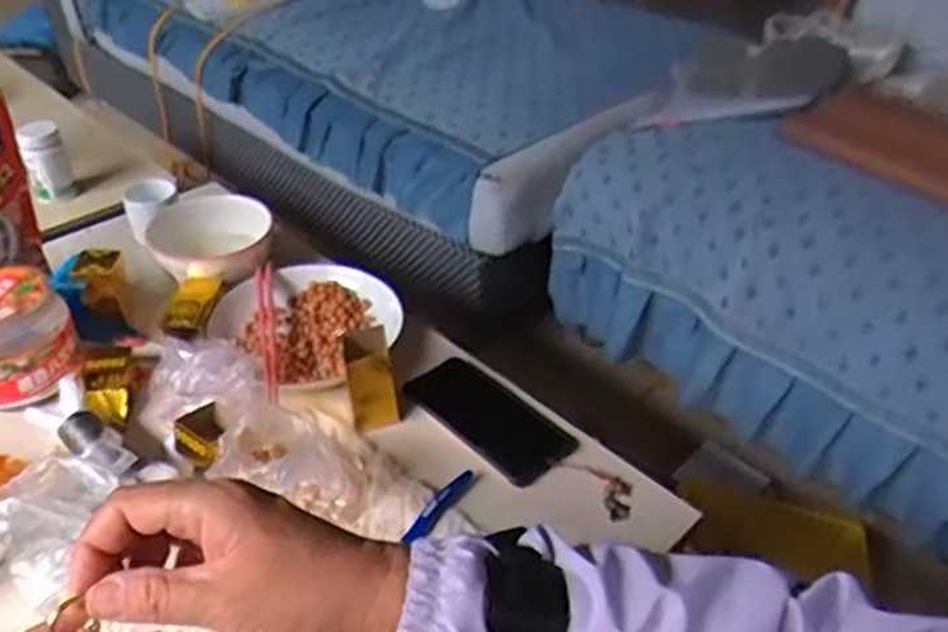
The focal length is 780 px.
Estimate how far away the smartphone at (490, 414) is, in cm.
73.6
